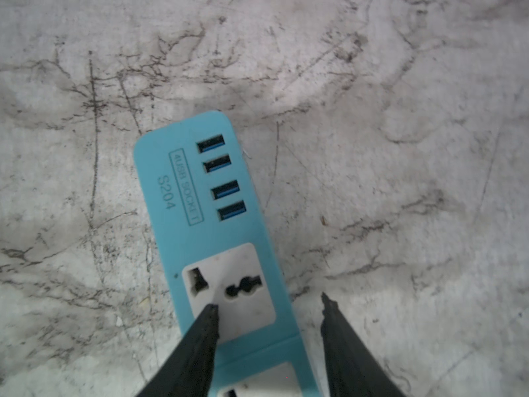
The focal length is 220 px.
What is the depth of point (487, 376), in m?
0.12
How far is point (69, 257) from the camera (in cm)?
12.5
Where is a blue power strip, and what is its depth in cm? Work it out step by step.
Location: (199, 195)
Endpoints: (168, 284), (273, 251)
Span in pixels = √((273 - 168)² + (284 - 251)²) = 110 px
Physical span ≈ 4.5 cm
Distance from the camera = focal length · physical span / span in pixels = 220 · 4.5 / 110 = 9.0 cm
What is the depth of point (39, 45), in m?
0.14
